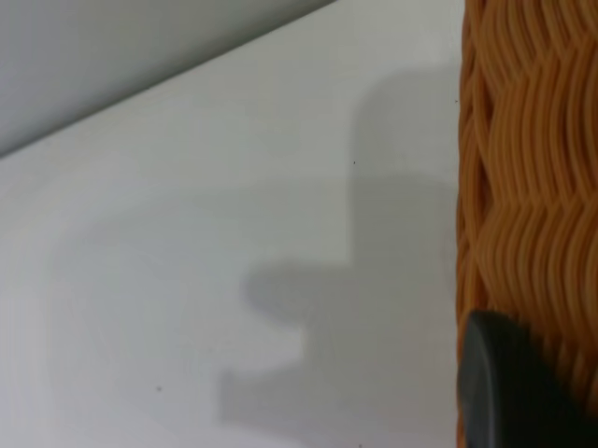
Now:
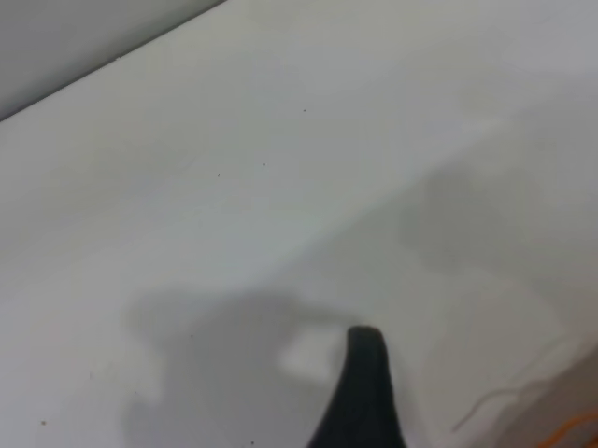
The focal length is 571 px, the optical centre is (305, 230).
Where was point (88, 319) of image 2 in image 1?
[207, 306]
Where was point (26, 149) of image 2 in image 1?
[169, 134]
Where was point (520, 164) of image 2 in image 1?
out of view
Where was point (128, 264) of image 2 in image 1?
[251, 257]
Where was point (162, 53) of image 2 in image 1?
[307, 46]
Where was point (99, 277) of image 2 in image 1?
[222, 266]
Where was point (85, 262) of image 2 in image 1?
[211, 250]
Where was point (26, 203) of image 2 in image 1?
[164, 186]
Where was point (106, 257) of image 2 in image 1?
[231, 247]
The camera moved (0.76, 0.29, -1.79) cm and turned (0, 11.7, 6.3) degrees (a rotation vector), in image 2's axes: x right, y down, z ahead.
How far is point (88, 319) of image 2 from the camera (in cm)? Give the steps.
In image 1: (207, 306)
Lens distortion: small
Corrected for the turn = (207, 306) rotated by (0, -11.7, -6.3) degrees = (91, 328)
Parallax in y = 328 - 319 = 9 px, too small to triangulate
Estimated depth: about 34.6 cm
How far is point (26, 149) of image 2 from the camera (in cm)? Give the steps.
In image 1: (169, 134)
Lens distortion: small
Corrected for the turn = (169, 134) rotated by (0, -11.7, -6.3) degrees = (27, 150)
Parallax in x = 27 - 26 = 1 px, too small to triangulate
Estimated depth: about 37.0 cm
